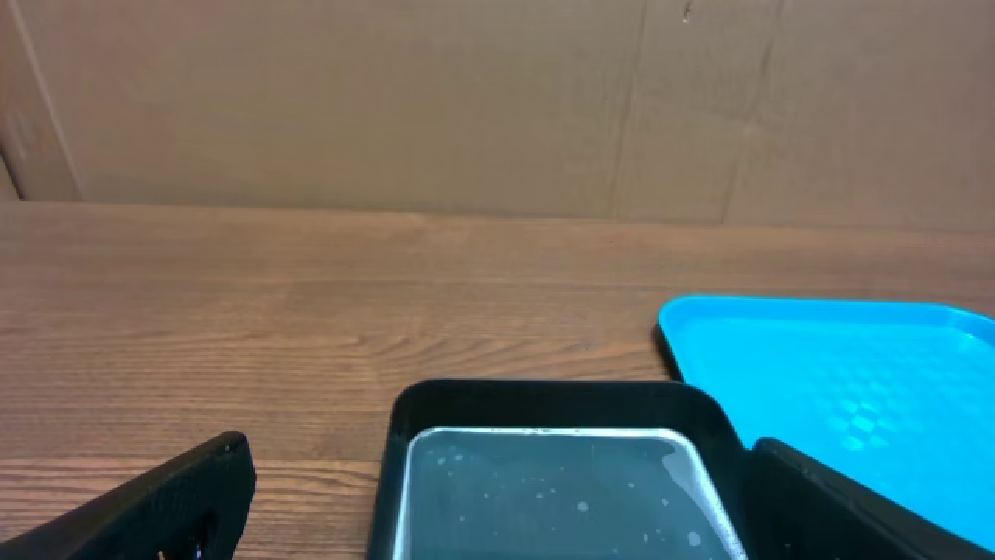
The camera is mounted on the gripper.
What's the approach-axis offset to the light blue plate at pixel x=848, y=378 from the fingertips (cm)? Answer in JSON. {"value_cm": 23.4}
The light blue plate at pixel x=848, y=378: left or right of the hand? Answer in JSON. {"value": "right"}
